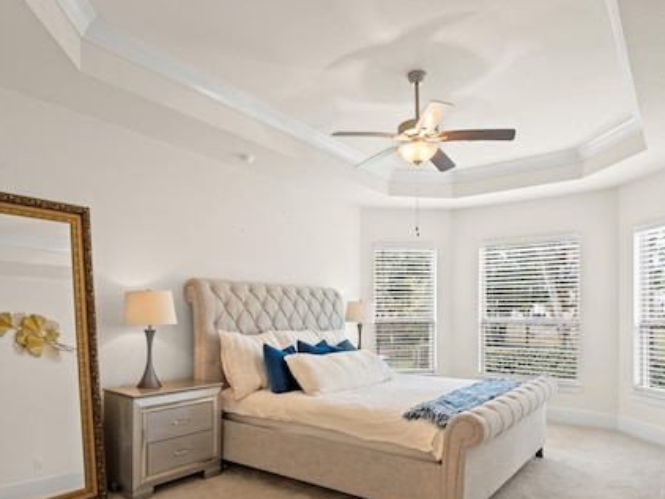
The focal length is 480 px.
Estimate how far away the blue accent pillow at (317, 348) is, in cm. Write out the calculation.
Endpoints: (296, 350), (338, 348)
Real size ≈ 37.8 cm
Size in pixels = √((338 - 296)² + (350 - 348)²) = 42 px
Depth = focal length · real size / size in pixels = 480 · 37.8 / 42 = 432.0 cm
